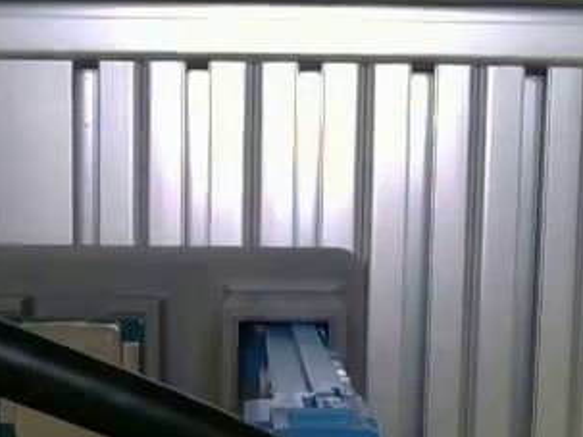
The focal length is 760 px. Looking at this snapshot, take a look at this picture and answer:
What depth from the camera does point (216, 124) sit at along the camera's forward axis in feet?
0.897

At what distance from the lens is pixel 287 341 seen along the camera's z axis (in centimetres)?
20.4

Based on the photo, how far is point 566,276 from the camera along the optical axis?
0.909 feet

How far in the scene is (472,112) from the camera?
276 mm

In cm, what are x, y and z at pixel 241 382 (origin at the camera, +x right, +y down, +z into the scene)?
(-1.6, 5.2, 23.8)

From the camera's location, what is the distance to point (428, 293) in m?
0.274

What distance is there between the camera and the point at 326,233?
0.899 ft

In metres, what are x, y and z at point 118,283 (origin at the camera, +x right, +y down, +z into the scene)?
(-0.061, 0.023, 0.264)

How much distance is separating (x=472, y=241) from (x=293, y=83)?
0.086m

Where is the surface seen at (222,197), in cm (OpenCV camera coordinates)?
(-2.5, -0.7, 27.3)

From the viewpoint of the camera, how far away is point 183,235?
10.71 inches

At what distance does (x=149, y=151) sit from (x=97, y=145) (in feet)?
0.063

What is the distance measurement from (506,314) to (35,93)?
188mm

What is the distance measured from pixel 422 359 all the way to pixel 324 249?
0.055 meters

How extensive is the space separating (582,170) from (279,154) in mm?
109

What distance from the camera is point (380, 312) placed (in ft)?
0.901

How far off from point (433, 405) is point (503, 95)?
115 millimetres

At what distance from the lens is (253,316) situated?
0.232 meters
